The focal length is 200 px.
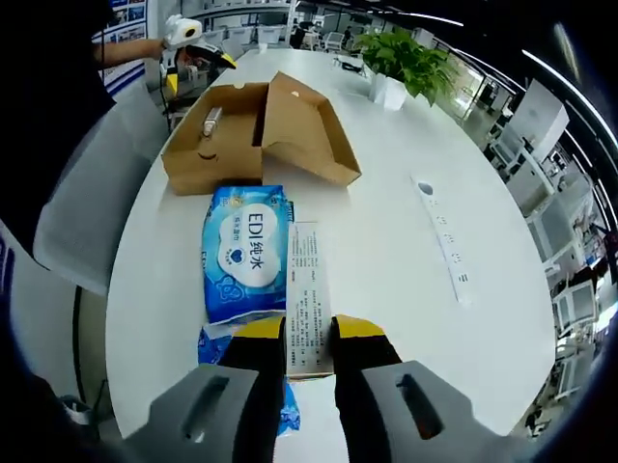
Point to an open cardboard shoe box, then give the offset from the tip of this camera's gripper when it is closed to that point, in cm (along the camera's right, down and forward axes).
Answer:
(253, 135), offset (-13.6, -26.1, 27.8)

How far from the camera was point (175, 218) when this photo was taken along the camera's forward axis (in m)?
0.276

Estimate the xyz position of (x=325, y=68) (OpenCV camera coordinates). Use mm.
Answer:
(87, -889, 868)

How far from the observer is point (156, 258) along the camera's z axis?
0.776 feet

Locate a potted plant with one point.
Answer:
(401, 63)

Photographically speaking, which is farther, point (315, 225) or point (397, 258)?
point (397, 258)

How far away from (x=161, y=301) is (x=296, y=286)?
215 mm

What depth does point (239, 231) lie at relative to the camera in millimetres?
242

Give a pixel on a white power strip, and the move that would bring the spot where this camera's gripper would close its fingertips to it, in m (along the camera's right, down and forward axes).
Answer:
[444, 236], offset (0.249, -0.039, 0.205)

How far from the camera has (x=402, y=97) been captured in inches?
22.92

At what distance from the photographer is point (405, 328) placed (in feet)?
0.772

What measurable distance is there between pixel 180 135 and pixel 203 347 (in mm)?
328

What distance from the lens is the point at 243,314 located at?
0.187m

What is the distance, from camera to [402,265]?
11.35 inches

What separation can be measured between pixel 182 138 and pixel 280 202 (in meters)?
0.227

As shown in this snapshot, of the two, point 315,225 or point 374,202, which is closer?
point 315,225

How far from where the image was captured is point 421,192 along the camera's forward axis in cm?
38.8

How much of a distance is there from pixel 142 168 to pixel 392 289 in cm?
58.5

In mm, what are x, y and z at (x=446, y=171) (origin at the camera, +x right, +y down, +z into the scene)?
(383, -161, 463)

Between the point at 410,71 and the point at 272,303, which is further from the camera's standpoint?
the point at 410,71
